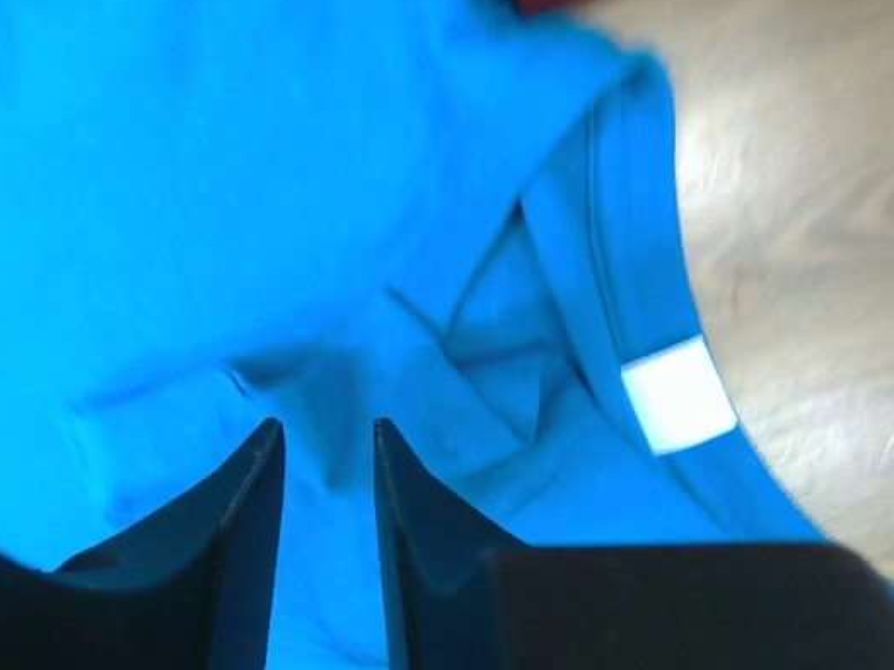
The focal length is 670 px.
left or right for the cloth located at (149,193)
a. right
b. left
b
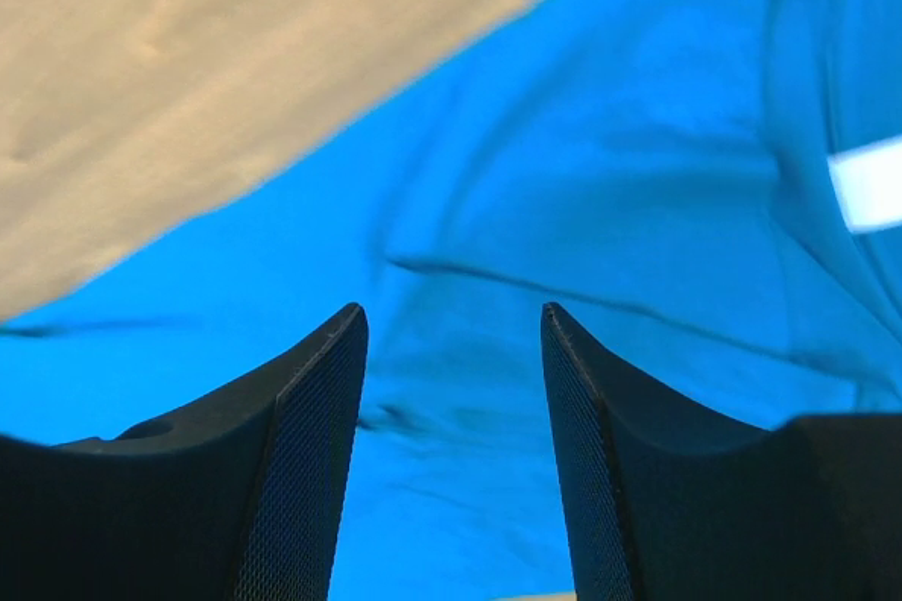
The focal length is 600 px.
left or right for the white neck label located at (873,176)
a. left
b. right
b
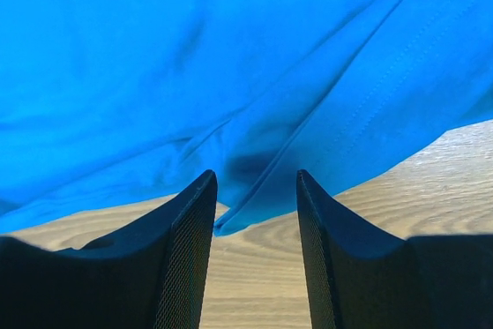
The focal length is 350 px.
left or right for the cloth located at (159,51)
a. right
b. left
b
